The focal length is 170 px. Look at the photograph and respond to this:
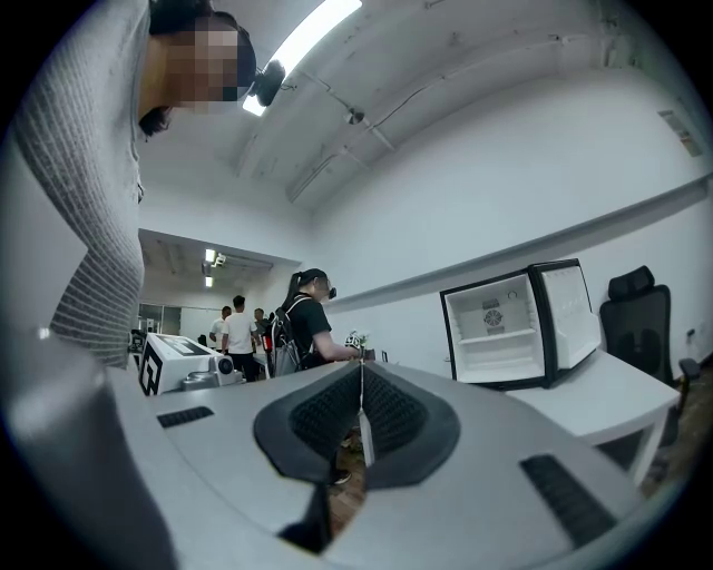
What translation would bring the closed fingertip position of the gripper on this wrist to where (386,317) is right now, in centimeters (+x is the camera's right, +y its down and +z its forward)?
(28.0, 36.5, 168.4)

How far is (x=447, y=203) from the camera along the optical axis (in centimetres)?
131.0

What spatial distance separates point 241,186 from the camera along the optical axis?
2.03m

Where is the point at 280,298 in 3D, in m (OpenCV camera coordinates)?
(-1.742, 0.416, 3.389)

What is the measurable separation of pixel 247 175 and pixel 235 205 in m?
0.55

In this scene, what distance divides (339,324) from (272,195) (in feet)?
7.72

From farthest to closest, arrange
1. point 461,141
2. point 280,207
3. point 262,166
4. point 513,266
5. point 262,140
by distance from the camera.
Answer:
point 280,207
point 262,166
point 262,140
point 461,141
point 513,266

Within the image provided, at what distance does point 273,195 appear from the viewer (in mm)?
2440

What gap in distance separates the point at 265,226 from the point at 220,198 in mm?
774

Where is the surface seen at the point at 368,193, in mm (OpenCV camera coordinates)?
(92, -1120, 2023)

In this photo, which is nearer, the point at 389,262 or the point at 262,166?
the point at 389,262

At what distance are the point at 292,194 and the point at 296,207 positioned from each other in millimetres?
248

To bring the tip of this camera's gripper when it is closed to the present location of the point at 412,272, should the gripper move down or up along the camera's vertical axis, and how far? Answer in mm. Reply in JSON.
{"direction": "up", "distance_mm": 121}

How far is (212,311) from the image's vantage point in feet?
13.98

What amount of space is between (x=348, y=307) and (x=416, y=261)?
114.1 cm

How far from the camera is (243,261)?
13.403ft

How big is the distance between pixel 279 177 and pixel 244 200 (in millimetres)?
699

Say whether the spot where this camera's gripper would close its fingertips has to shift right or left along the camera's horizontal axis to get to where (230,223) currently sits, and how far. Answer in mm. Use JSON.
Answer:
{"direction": "left", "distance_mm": 1744}

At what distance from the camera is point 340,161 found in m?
2.03

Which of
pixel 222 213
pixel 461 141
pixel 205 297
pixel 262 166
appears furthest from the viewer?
pixel 205 297

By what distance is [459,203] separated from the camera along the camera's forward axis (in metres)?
1.23

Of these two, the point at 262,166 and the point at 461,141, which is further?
the point at 262,166

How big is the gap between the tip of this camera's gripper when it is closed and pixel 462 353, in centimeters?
91.0

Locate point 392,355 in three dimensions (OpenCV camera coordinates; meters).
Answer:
(0.334, 0.805, 1.664)

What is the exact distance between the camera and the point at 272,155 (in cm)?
190.0

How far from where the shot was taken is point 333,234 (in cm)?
241.1

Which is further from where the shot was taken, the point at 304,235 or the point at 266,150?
the point at 304,235
